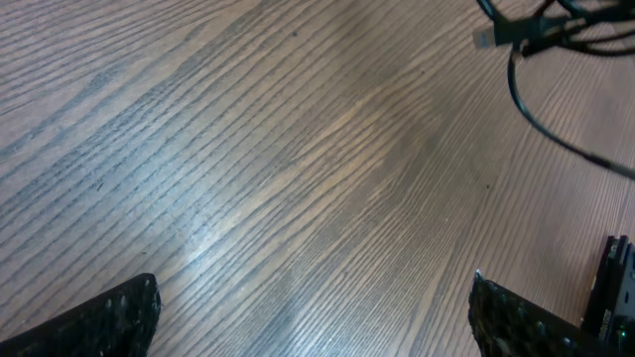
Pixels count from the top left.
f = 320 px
Between the surface at <391, 125> and the surface at <292, 88>, the one lying at greater depth is the surface at <391, 125>.
The range from the camera to the surface at <325, 279> is 24.1 cm.
The picture puts the surface at <438, 53> at a depth of 35.5 cm.
